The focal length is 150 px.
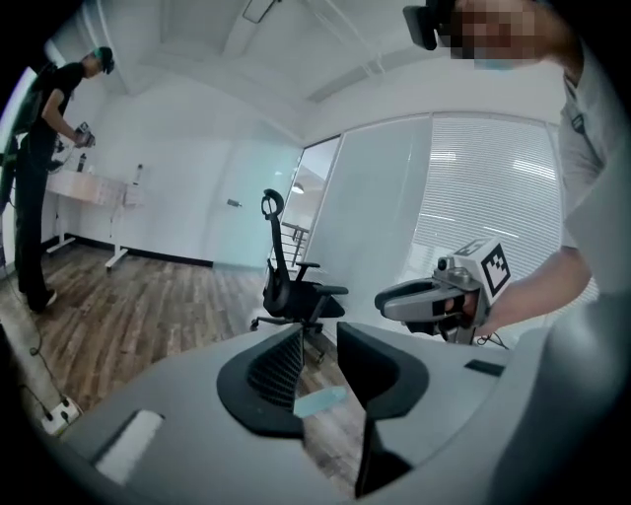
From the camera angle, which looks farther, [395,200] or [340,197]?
[340,197]

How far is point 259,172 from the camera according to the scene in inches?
79.38

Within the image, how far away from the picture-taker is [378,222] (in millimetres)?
1231

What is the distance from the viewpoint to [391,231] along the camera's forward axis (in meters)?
1.13

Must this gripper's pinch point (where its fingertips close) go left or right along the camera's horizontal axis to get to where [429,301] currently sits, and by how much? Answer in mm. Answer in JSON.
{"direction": "right", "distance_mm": 124}

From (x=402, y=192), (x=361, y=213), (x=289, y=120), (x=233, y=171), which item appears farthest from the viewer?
(x=289, y=120)

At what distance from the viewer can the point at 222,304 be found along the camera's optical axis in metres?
1.31

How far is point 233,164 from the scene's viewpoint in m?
1.76

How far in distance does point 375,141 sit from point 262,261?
2377 mm

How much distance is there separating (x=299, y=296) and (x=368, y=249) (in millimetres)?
708

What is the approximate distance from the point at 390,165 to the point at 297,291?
4.632 ft

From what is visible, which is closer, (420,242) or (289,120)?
(420,242)

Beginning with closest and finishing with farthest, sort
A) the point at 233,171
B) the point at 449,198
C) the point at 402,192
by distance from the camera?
the point at 449,198
the point at 402,192
the point at 233,171

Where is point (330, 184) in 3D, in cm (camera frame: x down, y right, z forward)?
(-79.9, 16.1, 170.6)

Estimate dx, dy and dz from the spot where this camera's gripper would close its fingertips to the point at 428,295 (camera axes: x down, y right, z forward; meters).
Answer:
(0.001, 0.128, 0.043)

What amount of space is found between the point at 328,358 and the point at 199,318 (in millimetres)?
1149

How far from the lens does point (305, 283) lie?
1.39 meters

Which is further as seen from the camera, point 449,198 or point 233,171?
point 233,171

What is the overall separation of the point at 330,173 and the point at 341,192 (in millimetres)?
385

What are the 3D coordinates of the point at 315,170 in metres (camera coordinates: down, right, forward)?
(-1.446, -0.026, 2.465)

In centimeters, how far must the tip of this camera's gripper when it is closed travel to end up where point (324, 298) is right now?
84.6

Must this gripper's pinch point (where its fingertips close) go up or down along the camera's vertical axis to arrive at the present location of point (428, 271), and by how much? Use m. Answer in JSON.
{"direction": "down", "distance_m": 0.093}

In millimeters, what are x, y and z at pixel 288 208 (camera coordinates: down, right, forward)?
(-740, -508, 2516)

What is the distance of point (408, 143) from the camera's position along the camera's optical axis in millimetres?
1069

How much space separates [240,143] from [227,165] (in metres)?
0.38

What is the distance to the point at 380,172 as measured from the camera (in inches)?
49.74

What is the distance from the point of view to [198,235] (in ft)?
5.76
